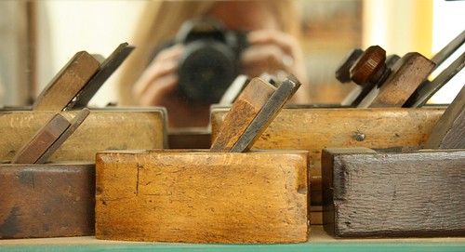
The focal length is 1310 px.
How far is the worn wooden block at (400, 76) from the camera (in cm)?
105.0
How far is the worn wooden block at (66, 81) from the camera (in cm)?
104.3
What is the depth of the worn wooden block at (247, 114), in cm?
93.7
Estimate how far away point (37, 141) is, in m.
0.961
